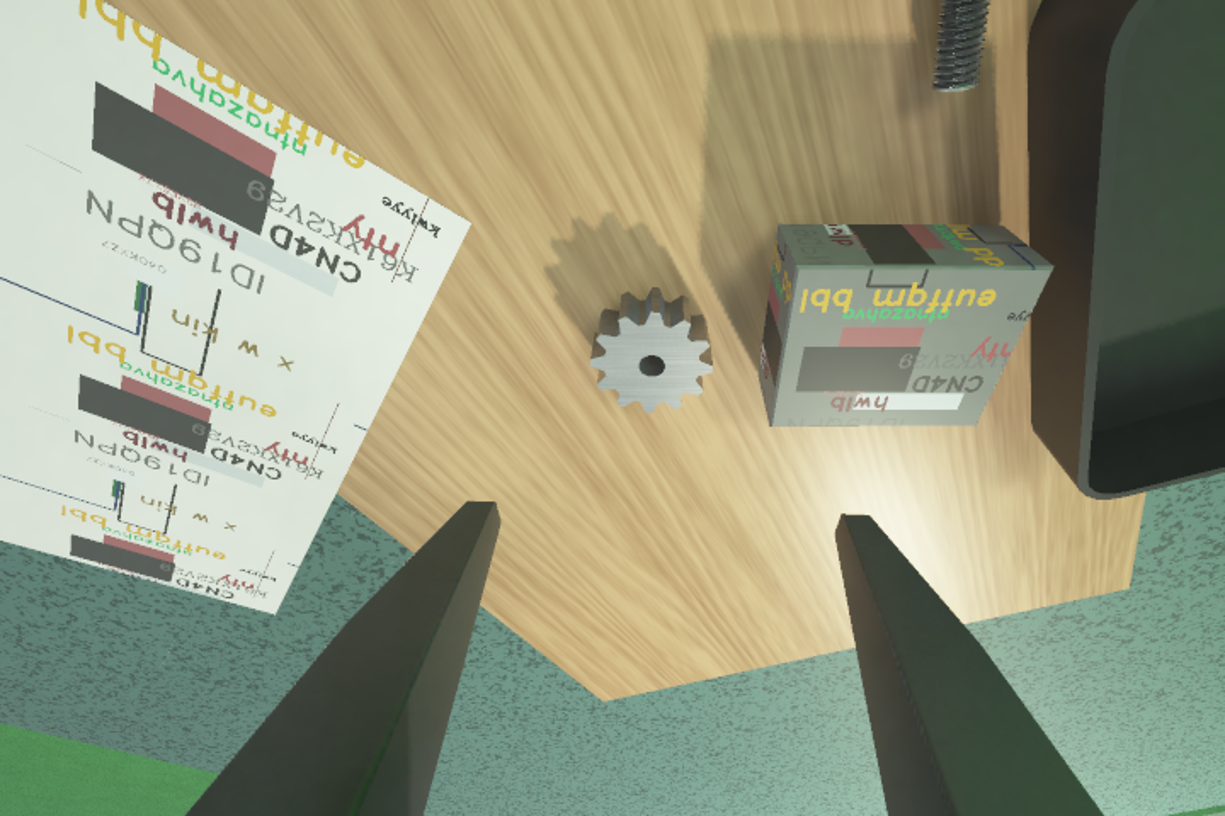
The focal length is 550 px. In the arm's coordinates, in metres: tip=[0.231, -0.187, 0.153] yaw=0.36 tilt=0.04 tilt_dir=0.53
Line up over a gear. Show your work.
Gear: pixel (652, 339)
Going straight down, the gripper lands at: (665, 275)
Error right in the picture ~ -0.005 m
Error up in the picture ~ -0.015 m
Picture right, in the arm's axes = (cos(yaw), sin(yaw)) = (cos(0.36), sin(0.36)) = (0.936, 0.352)
Picture up, in the arm's axes = (-sin(yaw), cos(yaw)) = (-0.352, 0.936)
Move = error right * picture right + error up * picture up = -0.005 * (0.936, 0.352) + (-0.015) * (-0.352, 0.936) = (0.001, -0.016) m
New position = tip + move = (0.231, -0.187) + (0.001, -0.016) = (0.232, -0.203) m
Distance to move = sqrt(0.001**2 + (-0.016)**2) = 0.016 m
Lined up before moving (within 0.02 m)? 0.016 < 0.02, so yes
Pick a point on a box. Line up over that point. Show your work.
Box: pixel (892, 322)
Going straight down, the gripper lands at: (665, 275)
Error right in the picture ~ 0.070 m
Error up in the picture ~ 0.002 m
Picture right, in the arm's axes = (cos(yaw), sin(yaw)) = (cos(0.36), sin(0.36)) = (0.936, 0.352)
Picture up, in the arm's axes = (-sin(yaw), cos(yaw)) = (-0.352, 0.936)
Move = error right * picture right + error up * picture up = 0.070 * (0.936, 0.352) + 0.002 * (-0.352, 0.936) = (0.065, 0.027) m
New position = tip + move = (0.231, -0.187) + (0.065, 0.027) = (0.296, -0.160) m
Distance to move = sqrt(0.065**2 + 0.027**2) = 0.070 m
Lined up before moving (within 0.02 m)? 0.070 >= 0.02, so no
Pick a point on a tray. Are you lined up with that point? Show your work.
Tray: pixel (1210, 233)
Going straight down, the gripper lands at: (665, 275)
Error right in the picture ~ 0.184 m
Error up in the picture ~ 0.020 m
Picture right, in the arm's axes = (cos(yaw), sin(yaw)) = (cos(0.36), sin(0.36)) = (0.936, 0.352)
Picture up, in the arm's axes = (-sin(yaw), cos(yaw)) = (-0.352, 0.936)
Move = error right * picture right + error up * picture up = 0.184 * (0.936, 0.352) + 0.020 * (-0.352, 0.936) = (0.165, 0.083) m
New position = tip + move = (0.231, -0.187) + (0.165, 0.083) = (0.396, -0.104) m
Distance to move = sqrt(0.165**2 + 0.083**2) = 0.185 m
Lined up (within 0.02 m)? 0.185 >= 0.02, so no
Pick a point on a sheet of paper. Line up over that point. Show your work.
Sheet of paper: pixel (164, 301)
Going straight down, the gripper lands at: (665, 275)
Error right in the picture ~ -0.179 m
Error up in the picture ~ -0.014 m
Picture right, in the arm's axes = (cos(yaw), sin(yaw)) = (cos(0.36), sin(0.36)) = (0.936, 0.352)
Picture up, in the arm's axes = (-sin(yaw), cos(yaw)) = (-0.352, 0.936)
Move = error right * picture right + error up * picture up = -0.179 * (0.936, 0.352) + (-0.014) * (-0.352, 0.936) = (-0.163, -0.076) m
New position = tip + move = (0.231, -0.187) + (-0.163, -0.076) = (0.068, -0.263) m
Distance to move = sqrt((-0.163)**2 + (-0.076)**2) = 0.180 m
Lined up before moving (within 0.02 m)? 0.180 >= 0.02, so no
